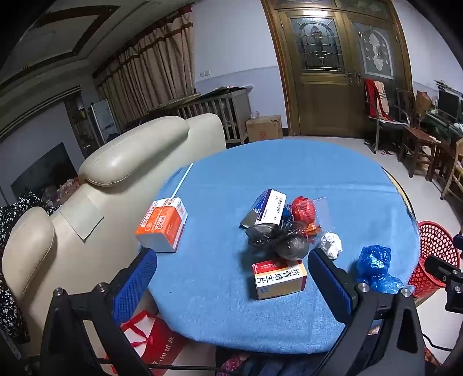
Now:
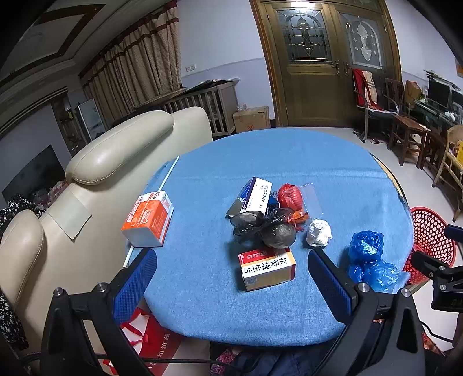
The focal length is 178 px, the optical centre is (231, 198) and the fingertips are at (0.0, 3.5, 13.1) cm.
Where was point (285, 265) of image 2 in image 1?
[296, 276]
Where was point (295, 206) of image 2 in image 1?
[308, 219]
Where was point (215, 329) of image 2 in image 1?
[226, 335]
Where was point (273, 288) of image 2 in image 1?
[283, 297]
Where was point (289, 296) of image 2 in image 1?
[299, 306]
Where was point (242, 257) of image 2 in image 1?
[255, 267]
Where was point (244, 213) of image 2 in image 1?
[260, 225]
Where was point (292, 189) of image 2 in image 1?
[306, 203]
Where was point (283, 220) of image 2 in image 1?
[298, 233]
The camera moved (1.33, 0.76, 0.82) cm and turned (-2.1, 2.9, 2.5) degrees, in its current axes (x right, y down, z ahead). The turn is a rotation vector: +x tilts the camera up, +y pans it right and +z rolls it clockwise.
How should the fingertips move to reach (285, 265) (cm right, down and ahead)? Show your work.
Match in image 1: (296, 276)
Lens distortion: too large to triangulate
Depth ≈ 22.8 cm
Right of the camera ≈ 7.6 cm
Down from the camera ≈ 9.4 cm
From the fingertips = (right, down, depth) − fingertips = (7.6, 9.4, 22.8) − (0.0, 3.5, 13.1) = (7.6, 5.9, 9.7) cm
Between the fingers? no
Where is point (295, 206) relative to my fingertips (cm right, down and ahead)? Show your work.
Match in image 1: (308, 219)
Lens distortion: small
Corrected for the turn = (308, 219) rotated by (2.1, -2.9, -2.5) degrees = (298, 209)
Disparity in x = 298 − 295 = 3 px, too small to triangulate
Depth ≈ 32.7 cm
Right of the camera ≈ 12.5 cm
Down from the camera ≈ 1.6 cm
From the fingertips = (right, down, depth) − fingertips = (12.5, 1.6, 32.7) − (0.0, 3.5, 13.1) = (12.5, -1.9, 19.6) cm
Between the fingers? no
